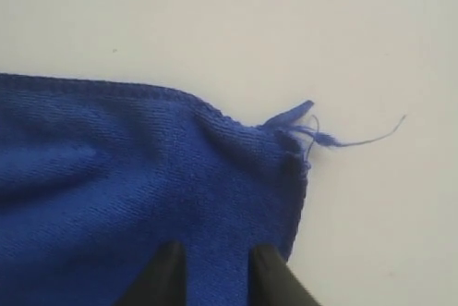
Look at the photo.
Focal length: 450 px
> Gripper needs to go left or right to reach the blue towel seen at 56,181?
Left
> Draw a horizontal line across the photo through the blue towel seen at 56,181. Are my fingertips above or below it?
Below
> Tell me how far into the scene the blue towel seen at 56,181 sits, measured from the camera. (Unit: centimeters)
18.5 cm
